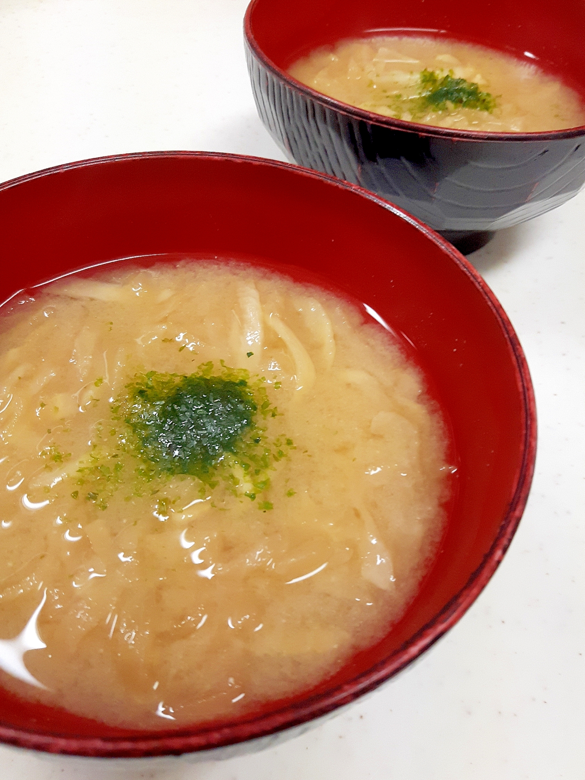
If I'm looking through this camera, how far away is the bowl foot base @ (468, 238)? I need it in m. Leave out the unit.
0.227
